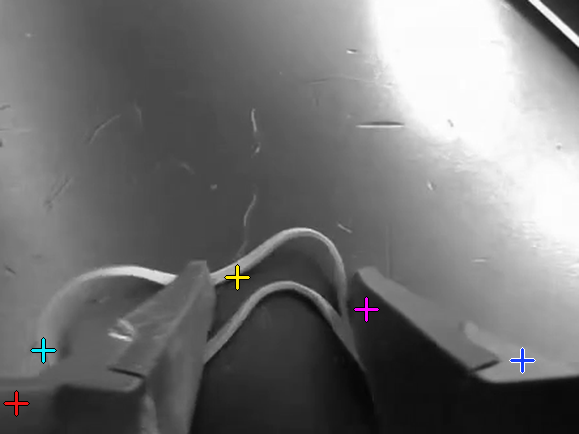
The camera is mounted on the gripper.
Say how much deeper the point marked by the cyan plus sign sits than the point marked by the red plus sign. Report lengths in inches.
I'd say 2.5 inches.
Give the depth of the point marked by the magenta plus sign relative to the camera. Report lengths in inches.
I'd estimate 3.7 inches.
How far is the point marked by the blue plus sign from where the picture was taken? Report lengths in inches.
Roughly 2.6 inches.
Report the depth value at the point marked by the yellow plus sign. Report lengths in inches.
Somewhere near 4.5 inches.
